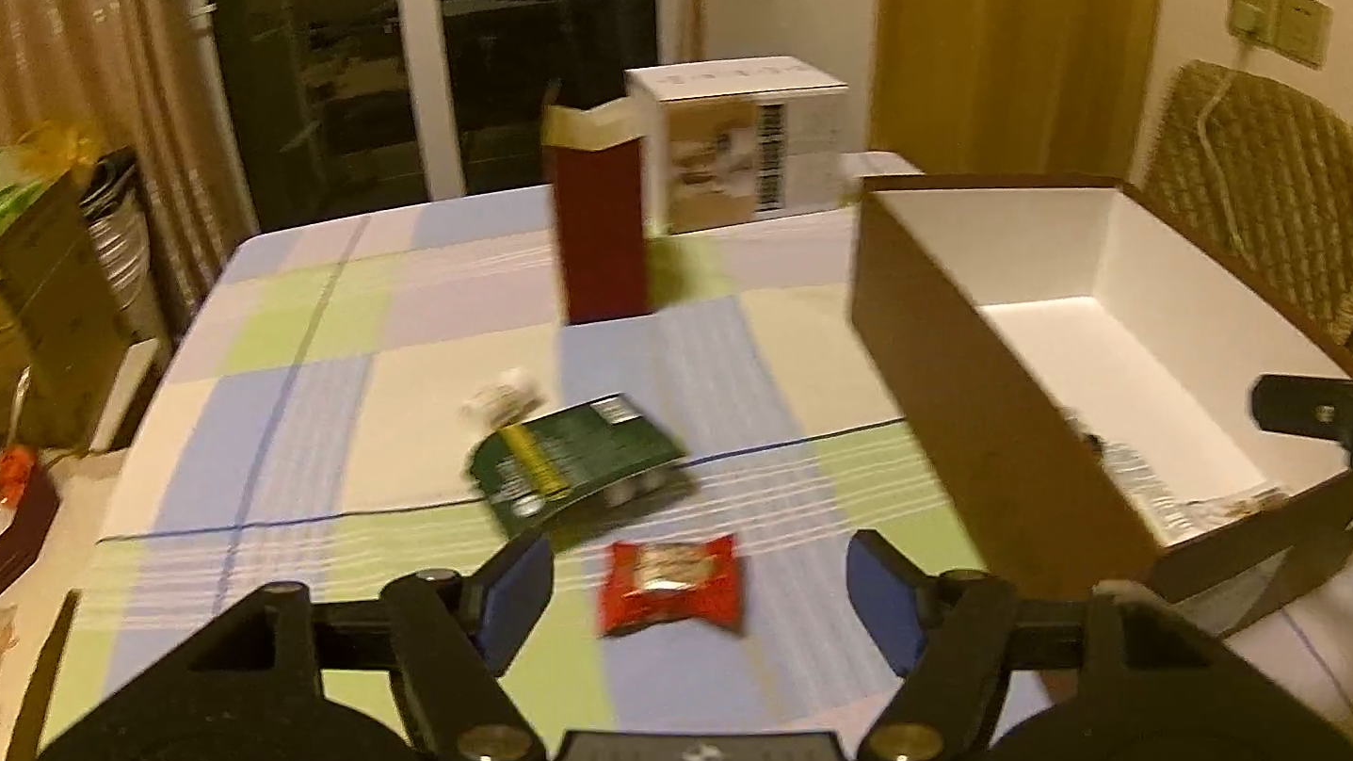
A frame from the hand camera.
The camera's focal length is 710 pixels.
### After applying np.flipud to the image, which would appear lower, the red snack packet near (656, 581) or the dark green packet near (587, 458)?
The dark green packet

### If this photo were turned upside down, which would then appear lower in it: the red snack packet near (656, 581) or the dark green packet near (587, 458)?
The dark green packet

